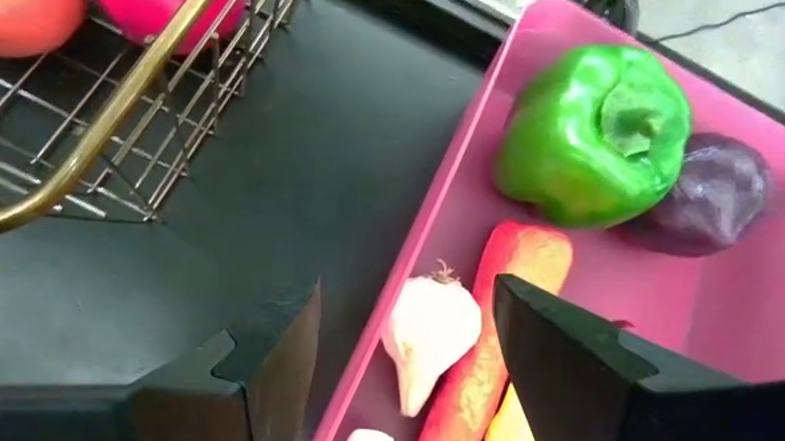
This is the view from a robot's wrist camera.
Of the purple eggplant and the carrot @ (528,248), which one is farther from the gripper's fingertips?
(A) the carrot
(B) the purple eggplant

(B) the purple eggplant

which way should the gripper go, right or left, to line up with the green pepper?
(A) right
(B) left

(A) right

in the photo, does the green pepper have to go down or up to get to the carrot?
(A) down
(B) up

(A) down

